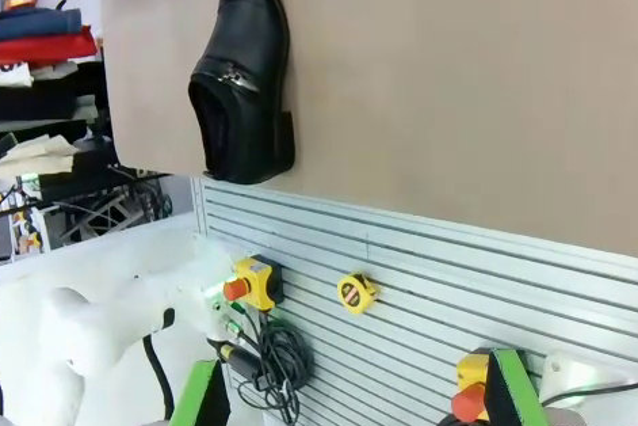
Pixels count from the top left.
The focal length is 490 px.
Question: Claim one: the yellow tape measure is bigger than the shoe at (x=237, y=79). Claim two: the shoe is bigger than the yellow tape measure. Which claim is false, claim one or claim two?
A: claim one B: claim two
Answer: A

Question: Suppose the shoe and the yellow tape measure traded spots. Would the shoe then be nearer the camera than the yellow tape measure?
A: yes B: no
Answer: B

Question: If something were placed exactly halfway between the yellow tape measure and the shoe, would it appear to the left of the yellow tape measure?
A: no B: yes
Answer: B

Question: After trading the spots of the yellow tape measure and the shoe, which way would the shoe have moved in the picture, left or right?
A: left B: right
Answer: B

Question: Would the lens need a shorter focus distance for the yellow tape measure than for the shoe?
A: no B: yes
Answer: A

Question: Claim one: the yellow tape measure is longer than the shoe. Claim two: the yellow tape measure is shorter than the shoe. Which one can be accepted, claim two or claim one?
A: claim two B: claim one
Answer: A

